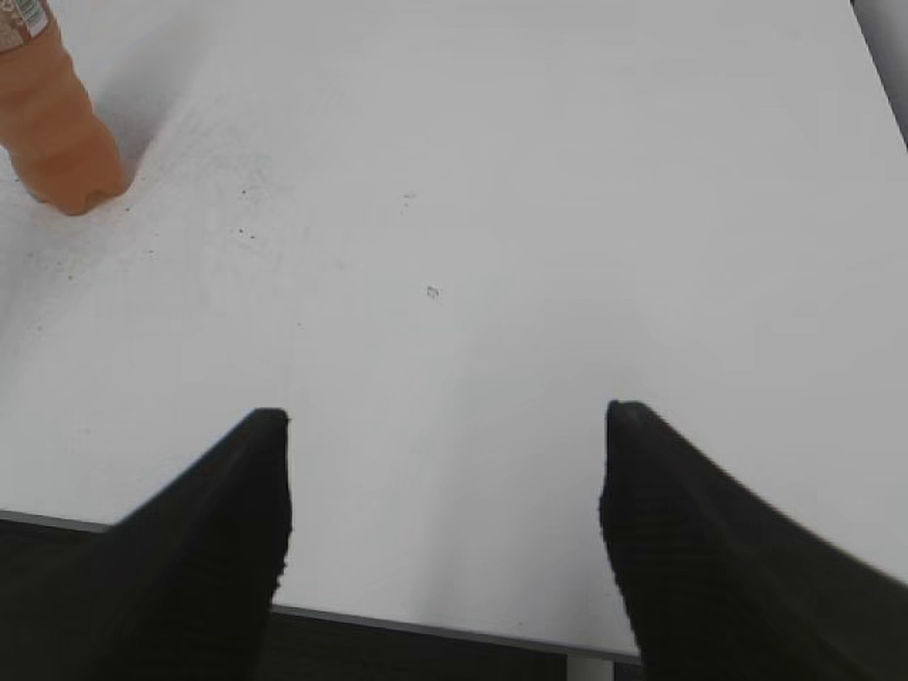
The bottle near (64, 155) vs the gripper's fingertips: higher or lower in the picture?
Higher
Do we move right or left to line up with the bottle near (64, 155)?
Left
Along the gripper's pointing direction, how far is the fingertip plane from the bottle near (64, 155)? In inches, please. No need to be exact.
13 in
